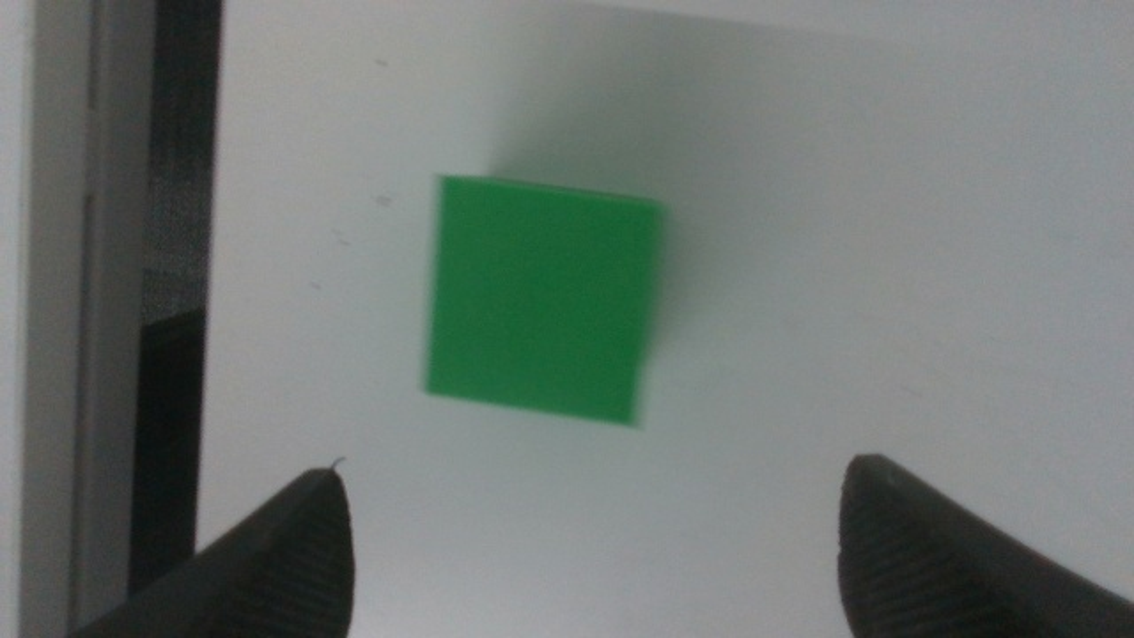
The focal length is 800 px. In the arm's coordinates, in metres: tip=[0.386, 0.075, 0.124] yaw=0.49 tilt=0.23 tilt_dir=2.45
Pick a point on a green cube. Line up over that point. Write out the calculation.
Green cube: at (544, 296)
Where the gripper would land: (616, 393)
Offset right in the picture ~ -0.016 m
Offset up in the picture ~ 0.023 m
Picture right, in the arm's axes = (cos(yaw), sin(yaw)) = (cos(0.49), sin(0.49)) = (0.882, 0.471)
Picture up, in the arm's axes = (-sin(yaw), cos(yaw)) = (-0.471, 0.882)
Move = offset right * picture right + offset up * picture up = -0.016 * (0.882, 0.471) + 0.023 * (-0.471, 0.882) = (-0.025, 0.013) m
New position = tip + move = (0.386, 0.075) + (-0.025, 0.013) = (0.361, 0.088) m
Distance to move = sqrt((-0.025)**2 + 0.013**2) = 0.028 m
Lined up to begin with (within 0.02 m)? 0.028 >= 0.02, so no
